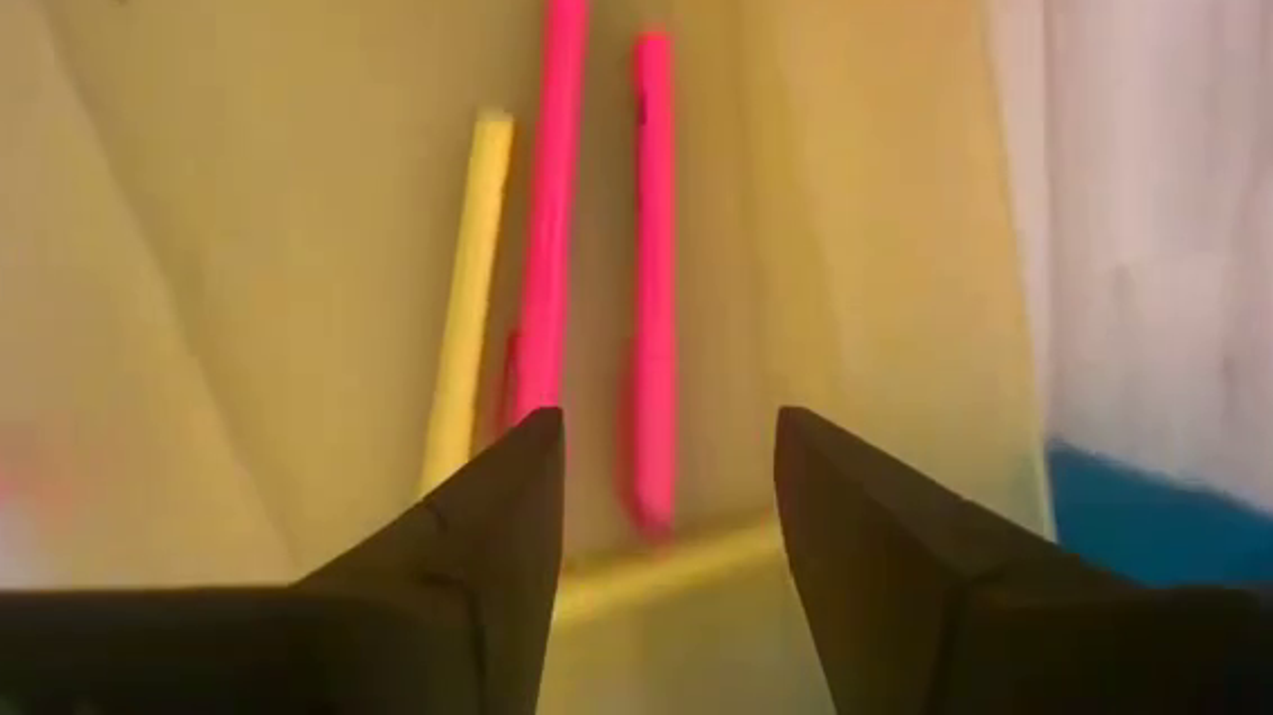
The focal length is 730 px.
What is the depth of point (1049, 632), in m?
0.05
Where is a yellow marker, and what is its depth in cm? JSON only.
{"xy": [455, 401], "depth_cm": 18.5}
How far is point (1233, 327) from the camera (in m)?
0.24
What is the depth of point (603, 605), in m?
0.22
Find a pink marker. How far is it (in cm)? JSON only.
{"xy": [653, 340], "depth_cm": 19.3}
